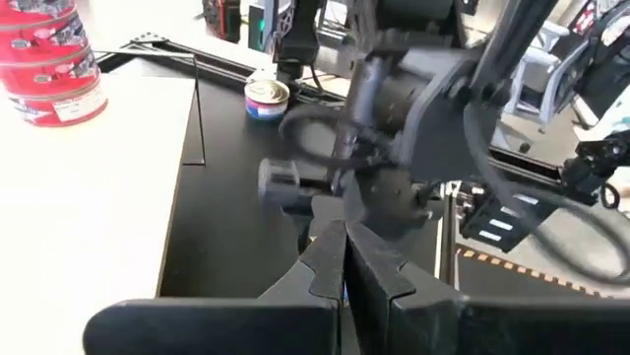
do i go right to grab the red-label tin located at x=49, y=55? Answer in JSON.
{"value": false}
Quick one: depth of the red-label tin located at x=49, y=55 in metres? Answer in JSON.
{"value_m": 0.276}
